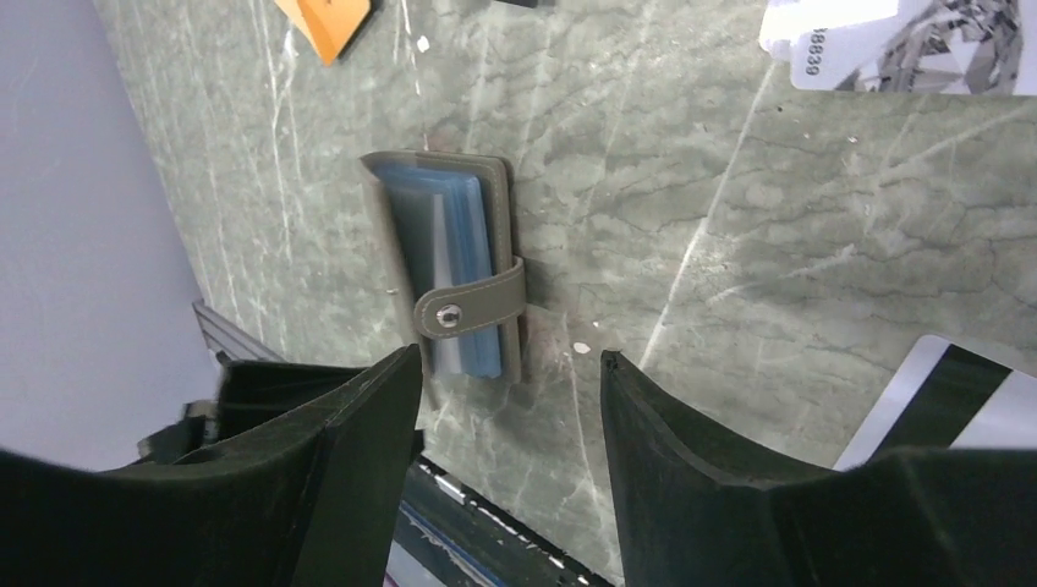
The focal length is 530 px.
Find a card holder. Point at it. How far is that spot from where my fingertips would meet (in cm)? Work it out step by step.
Where the fingertips would meet: at (507, 357), depth ≈ 14.9 cm
Card holder: at (455, 311), depth ≈ 20.2 cm
Forward = object depth - fingertip depth = 20.2 - 14.9 = 5.3 cm
Right of the fingertips ≈ -2.2 cm
Down from the fingertips ≈ -1.1 cm
Distance = √(forward² + right² + down²) = √(5.3² + (-2.2)² + (-1.1)²) = 5.8 cm
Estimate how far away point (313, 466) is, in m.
0.08
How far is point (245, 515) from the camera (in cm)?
5.8
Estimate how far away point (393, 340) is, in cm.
33.6
